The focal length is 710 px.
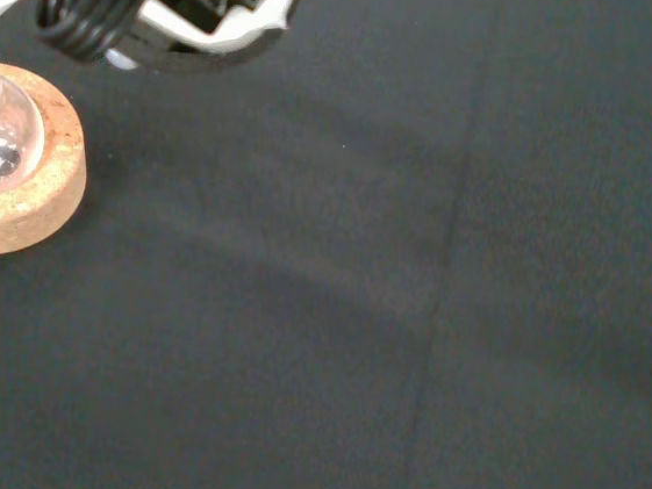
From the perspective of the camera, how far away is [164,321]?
307mm

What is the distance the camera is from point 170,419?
29.0 centimetres

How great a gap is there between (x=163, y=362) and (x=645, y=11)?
406 millimetres

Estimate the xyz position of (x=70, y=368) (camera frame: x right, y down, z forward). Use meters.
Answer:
(-0.103, 0.050, 0.288)

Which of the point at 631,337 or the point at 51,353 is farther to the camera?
the point at 631,337

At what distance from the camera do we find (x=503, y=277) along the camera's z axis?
1.194 ft

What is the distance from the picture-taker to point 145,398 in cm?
29.1

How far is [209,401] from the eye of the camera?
0.297 meters

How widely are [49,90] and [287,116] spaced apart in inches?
4.69

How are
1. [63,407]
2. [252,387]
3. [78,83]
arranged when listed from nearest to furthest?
[63,407] < [252,387] < [78,83]

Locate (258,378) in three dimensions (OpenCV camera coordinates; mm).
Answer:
(-29, 58, 307)

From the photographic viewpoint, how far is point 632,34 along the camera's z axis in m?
0.478

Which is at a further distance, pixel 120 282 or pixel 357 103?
pixel 357 103

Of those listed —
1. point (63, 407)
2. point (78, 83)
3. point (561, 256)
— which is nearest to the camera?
point (63, 407)

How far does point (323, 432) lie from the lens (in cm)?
30.4

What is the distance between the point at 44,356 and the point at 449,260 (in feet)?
0.634

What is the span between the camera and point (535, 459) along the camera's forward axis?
12.79 inches

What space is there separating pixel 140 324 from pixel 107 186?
6.9cm

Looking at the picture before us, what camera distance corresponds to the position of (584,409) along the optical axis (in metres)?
0.342

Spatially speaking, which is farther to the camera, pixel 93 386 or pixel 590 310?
pixel 590 310

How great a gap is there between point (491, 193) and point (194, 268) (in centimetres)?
16.7

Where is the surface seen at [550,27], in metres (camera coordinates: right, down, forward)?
(0.144, -0.140, 0.459)

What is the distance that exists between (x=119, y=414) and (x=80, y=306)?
49 millimetres
